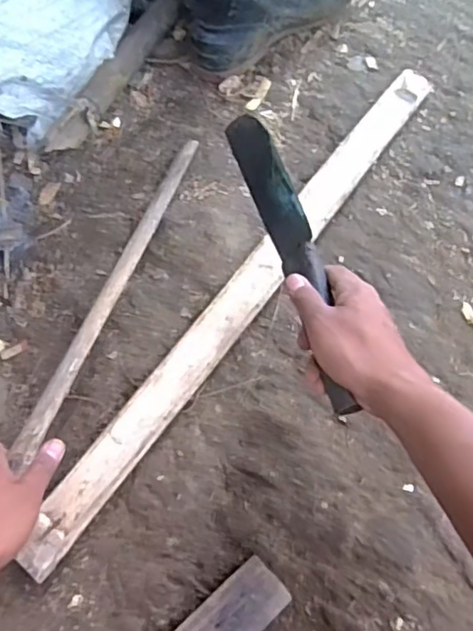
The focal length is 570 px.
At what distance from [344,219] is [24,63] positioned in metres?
0.425

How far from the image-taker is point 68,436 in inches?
22.47

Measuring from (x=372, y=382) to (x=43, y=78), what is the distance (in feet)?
1.842

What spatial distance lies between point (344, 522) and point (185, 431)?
0.170 meters

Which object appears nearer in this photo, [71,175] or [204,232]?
[204,232]

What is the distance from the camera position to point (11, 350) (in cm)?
62.6

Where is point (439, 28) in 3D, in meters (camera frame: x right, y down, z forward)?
(0.283, -0.400, 0.800)

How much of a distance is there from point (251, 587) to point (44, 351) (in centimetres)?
32.9

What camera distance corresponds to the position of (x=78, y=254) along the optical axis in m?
0.660

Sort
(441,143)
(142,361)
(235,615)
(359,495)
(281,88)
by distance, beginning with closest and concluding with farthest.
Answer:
(235,615) < (359,495) < (142,361) < (441,143) < (281,88)

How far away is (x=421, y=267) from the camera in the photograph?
62.2 centimetres

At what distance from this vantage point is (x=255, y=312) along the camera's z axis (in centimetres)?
59.6

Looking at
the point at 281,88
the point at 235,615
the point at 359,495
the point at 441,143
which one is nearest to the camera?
the point at 235,615

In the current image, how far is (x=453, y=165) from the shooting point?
2.238 ft

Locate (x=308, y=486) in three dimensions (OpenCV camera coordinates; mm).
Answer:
(66, 158, 527)

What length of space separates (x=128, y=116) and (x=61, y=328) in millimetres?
317

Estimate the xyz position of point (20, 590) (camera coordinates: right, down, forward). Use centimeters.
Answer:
(-19.1, 24.2, 50.1)

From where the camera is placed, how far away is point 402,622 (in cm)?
47.4

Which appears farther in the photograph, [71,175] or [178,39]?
[178,39]

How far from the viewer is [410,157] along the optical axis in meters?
0.690

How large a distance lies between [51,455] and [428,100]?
2.025ft

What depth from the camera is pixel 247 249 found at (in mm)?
639

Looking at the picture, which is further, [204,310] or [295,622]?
[204,310]
